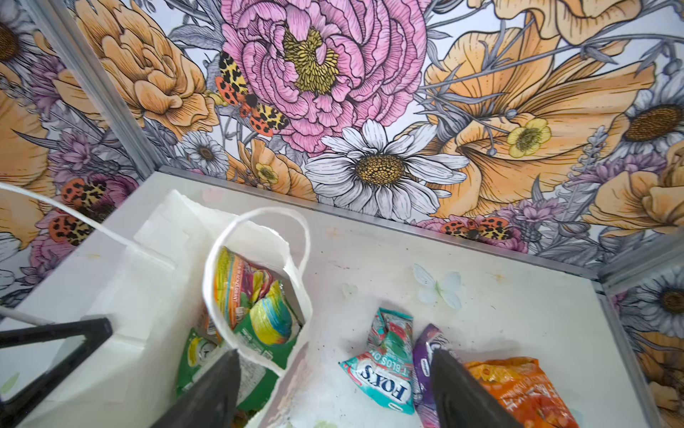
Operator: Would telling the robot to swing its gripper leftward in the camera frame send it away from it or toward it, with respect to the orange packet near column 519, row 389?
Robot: away from it
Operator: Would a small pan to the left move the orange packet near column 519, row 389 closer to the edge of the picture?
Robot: yes
